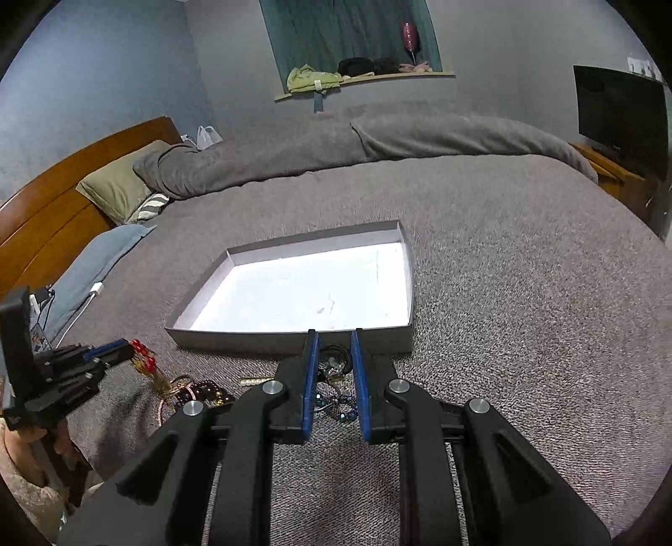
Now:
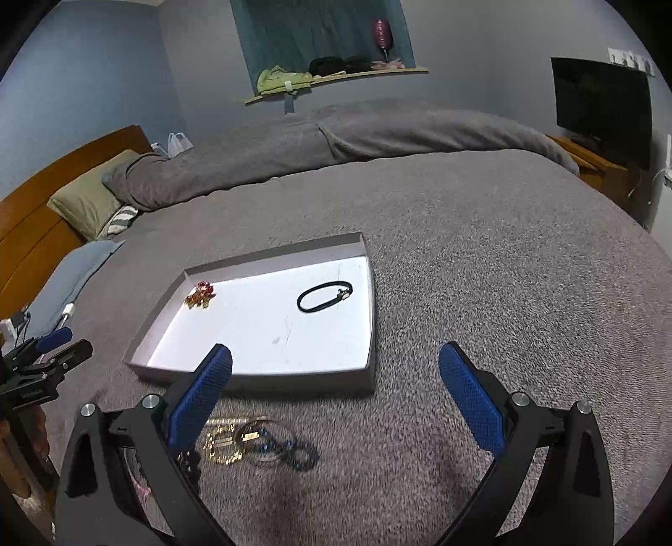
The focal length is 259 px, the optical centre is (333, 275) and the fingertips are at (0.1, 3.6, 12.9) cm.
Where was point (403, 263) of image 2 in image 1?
[435, 250]
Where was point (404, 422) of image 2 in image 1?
[438, 378]
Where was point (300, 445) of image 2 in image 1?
[344, 399]
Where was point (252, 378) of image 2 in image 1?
[296, 336]
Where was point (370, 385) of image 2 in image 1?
[409, 346]
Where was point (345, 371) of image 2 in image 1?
[389, 328]
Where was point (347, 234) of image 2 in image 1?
[386, 221]
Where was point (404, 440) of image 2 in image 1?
[439, 393]
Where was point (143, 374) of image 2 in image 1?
[185, 338]
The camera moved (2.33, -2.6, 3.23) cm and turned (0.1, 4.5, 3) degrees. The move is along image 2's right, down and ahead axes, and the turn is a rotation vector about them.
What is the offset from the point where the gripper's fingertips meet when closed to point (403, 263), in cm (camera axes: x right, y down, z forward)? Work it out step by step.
Same point in image 1: (435, 250)
Lens distortion: too large to triangulate
Estimated depth ≈ 30.2 cm
Right of the camera ≈ 8.4 cm
Down from the camera ≈ -1.3 cm
Offset = (right, down, depth) - fingertips = (8.4, -1.3, 30.2) - (0.1, 3.6, 12.9) = (8.3, -4.9, 17.3) cm
Would closing now pinch that exact spot? no
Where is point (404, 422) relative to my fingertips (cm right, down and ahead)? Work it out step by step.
Same point in image 1: (438, 378)
Lens distortion: too large to triangulate
Estimated depth ≈ 15.7 cm
Right of the camera ≈ 5.0 cm
Down from the camera ≈ 10.5 cm
Offset = (right, down, depth) - fingertips = (5.0, 10.5, 15.7) - (0.1, 3.6, 12.9) = (4.9, 6.9, 2.8) cm
Would closing now pinch that exact spot? no
